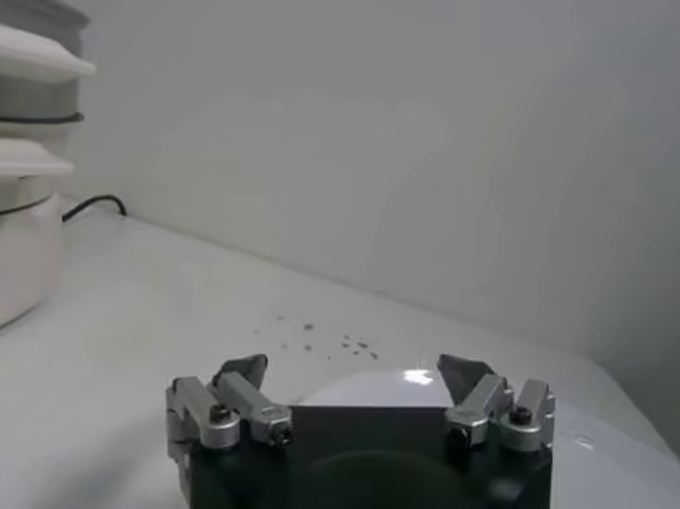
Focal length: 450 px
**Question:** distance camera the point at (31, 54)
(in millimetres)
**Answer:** Its depth is about 226 mm.

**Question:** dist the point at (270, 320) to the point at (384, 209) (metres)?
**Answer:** Around 0.199 m, point to point.

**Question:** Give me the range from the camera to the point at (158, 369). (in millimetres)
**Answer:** Depth: 324 mm.

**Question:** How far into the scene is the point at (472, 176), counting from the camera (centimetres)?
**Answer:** About 51.5 cm from the camera.

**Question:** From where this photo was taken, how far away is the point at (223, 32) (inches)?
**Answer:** That's 21.1 in.

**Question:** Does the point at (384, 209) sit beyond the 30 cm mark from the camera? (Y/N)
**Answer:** Y.

